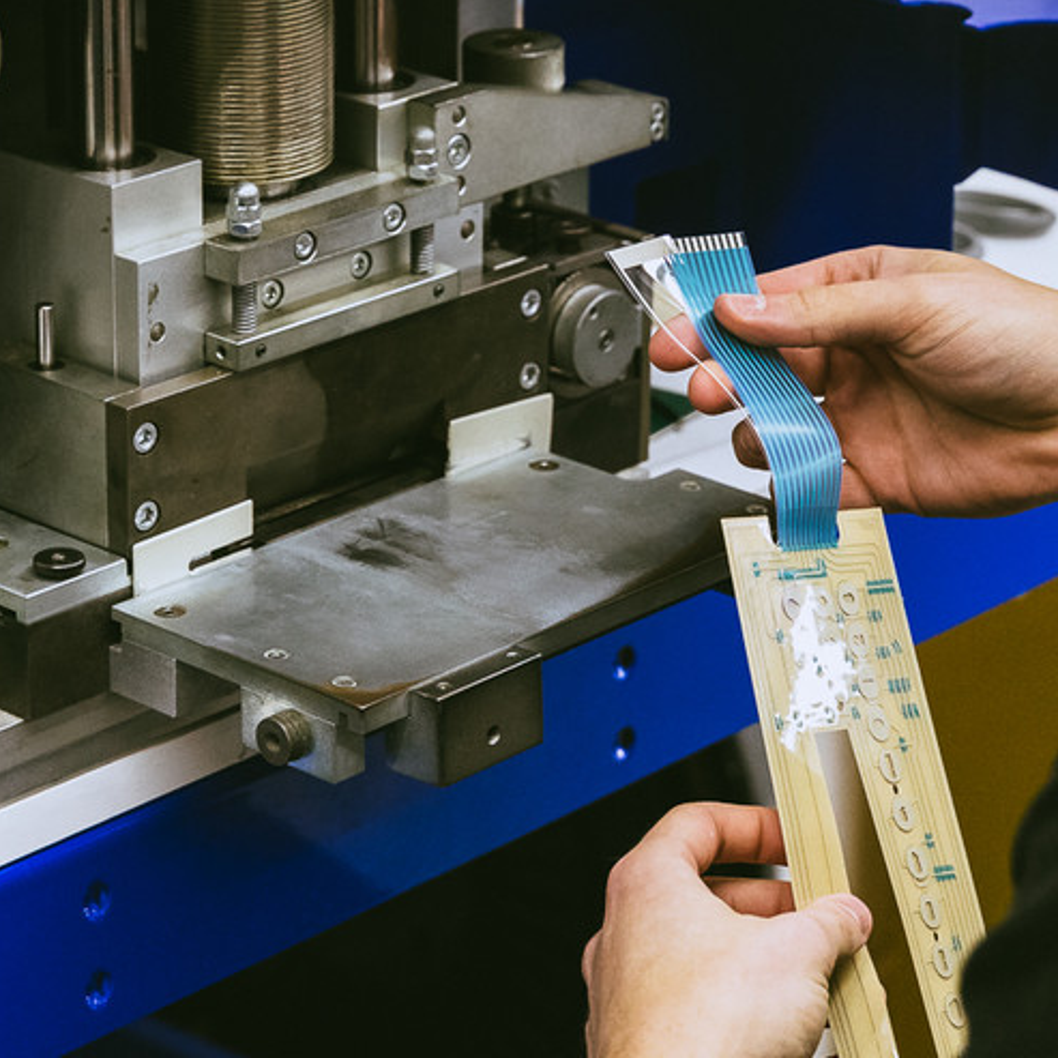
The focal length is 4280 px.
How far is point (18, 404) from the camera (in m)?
1.27
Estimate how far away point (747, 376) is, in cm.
132.3
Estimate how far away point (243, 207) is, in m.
1.27
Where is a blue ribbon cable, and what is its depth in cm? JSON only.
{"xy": [767, 395], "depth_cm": 131.0}
